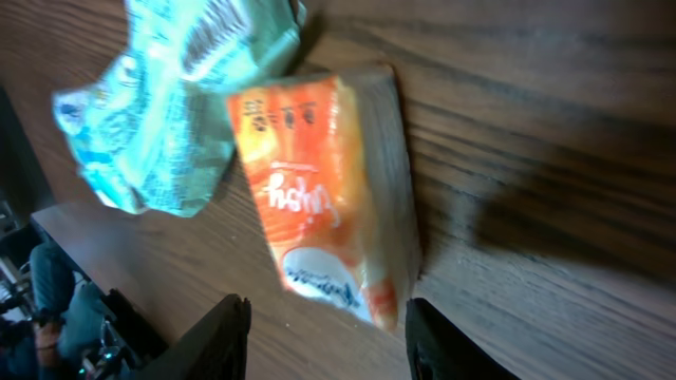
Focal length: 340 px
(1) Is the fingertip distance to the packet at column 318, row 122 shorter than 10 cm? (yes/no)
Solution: yes
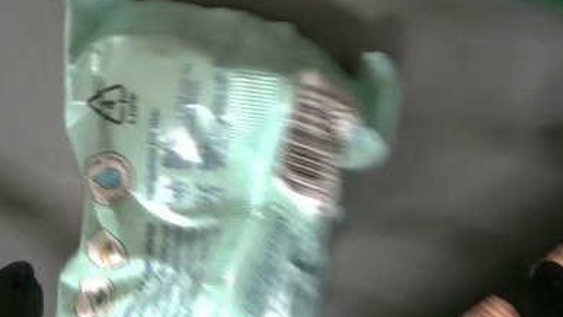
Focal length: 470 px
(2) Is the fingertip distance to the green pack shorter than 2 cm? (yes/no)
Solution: no
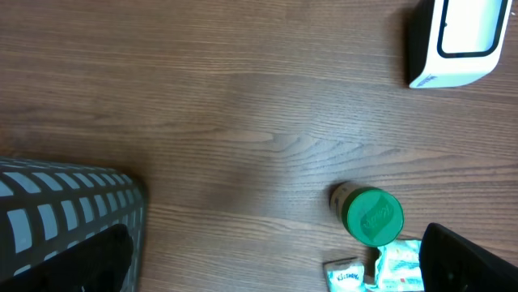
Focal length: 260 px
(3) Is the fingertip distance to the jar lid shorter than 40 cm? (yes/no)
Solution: yes
